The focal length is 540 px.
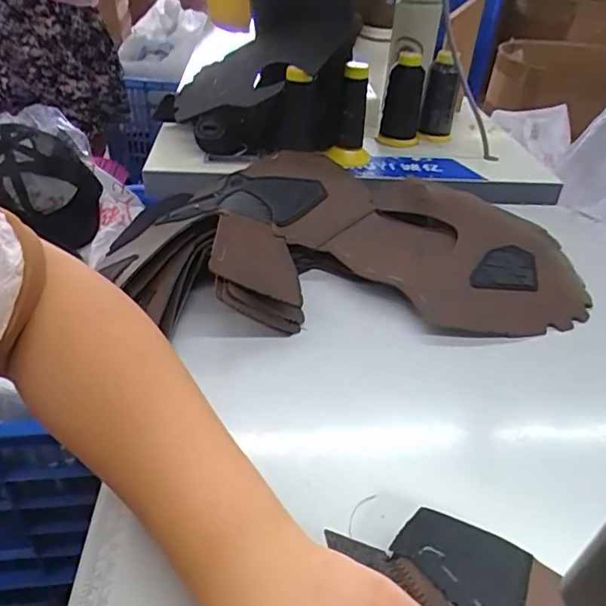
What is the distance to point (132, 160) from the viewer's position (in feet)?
5.338

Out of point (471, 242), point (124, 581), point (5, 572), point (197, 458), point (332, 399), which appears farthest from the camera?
point (5, 572)

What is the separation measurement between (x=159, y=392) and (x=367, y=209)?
34.3cm

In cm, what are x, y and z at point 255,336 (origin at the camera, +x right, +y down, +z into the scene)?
(-3.9, 2.8, 45.1)

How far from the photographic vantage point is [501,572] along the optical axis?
0.941 ft

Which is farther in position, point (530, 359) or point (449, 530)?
point (530, 359)

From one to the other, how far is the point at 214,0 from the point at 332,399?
0.634 meters

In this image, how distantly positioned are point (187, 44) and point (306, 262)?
1.338 meters

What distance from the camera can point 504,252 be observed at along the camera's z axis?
52.4 cm

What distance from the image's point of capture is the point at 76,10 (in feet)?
3.876

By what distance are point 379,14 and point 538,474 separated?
4.011ft

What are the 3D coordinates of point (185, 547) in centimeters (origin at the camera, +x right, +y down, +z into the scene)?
(-5.5, 11.6, 25.6)

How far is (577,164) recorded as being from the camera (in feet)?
3.144

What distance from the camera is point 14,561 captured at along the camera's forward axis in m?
0.672

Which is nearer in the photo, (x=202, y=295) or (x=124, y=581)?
(x=124, y=581)

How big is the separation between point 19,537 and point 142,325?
0.489 meters

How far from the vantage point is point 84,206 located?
779 mm

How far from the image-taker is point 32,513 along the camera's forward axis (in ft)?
2.061

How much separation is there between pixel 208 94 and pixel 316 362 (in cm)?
42.7

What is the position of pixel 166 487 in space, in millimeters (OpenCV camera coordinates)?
(-67, 90, 266)

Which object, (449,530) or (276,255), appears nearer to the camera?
(449,530)

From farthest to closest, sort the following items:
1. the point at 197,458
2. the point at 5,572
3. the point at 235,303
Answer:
the point at 5,572 > the point at 235,303 > the point at 197,458

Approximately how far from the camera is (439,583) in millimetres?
282
